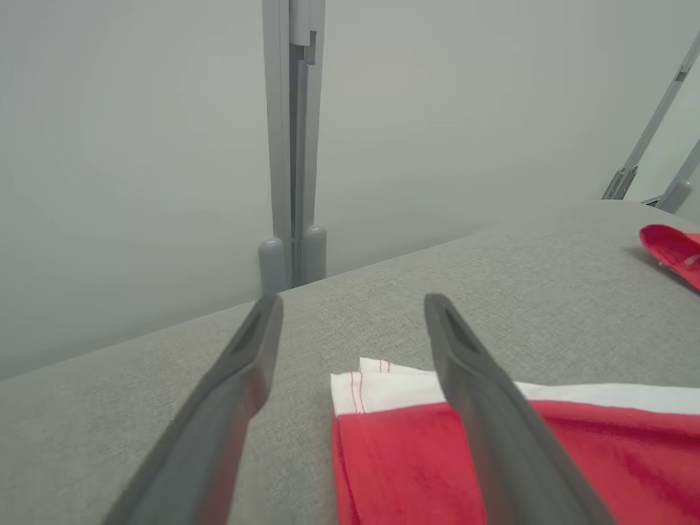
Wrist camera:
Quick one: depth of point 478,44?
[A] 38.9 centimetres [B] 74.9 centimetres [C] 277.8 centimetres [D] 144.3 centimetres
[A] 38.9 centimetres

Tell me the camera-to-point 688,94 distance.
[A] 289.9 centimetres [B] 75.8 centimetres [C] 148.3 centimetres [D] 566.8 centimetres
[B] 75.8 centimetres

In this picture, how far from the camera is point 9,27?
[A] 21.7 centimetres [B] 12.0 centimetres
[A] 21.7 centimetres

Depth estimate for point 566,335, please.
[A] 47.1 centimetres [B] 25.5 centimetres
[B] 25.5 centimetres

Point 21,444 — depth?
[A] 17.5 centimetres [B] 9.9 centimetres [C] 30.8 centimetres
[A] 17.5 centimetres

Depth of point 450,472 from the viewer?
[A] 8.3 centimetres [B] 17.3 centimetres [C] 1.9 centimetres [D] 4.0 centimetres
[B] 17.3 centimetres

